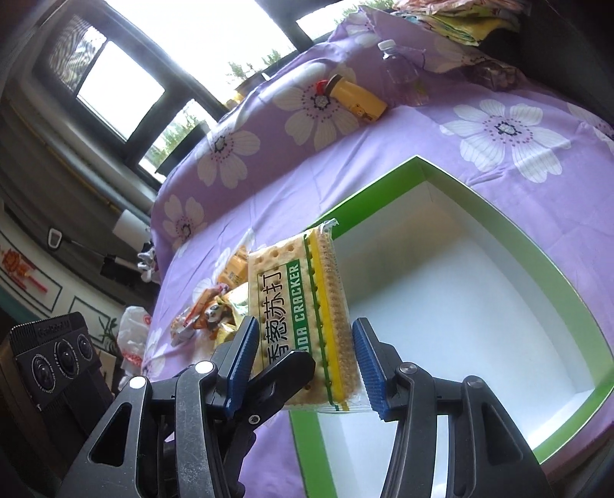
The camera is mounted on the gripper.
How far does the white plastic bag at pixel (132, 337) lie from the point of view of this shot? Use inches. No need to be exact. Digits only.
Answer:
28
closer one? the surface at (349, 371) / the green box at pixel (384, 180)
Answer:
surface at (349, 371)
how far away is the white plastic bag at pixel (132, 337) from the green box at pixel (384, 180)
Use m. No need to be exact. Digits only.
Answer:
0.99
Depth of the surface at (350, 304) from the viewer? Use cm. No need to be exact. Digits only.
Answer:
24
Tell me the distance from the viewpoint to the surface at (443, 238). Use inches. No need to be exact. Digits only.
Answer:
8
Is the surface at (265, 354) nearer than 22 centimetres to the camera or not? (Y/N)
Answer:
Y.
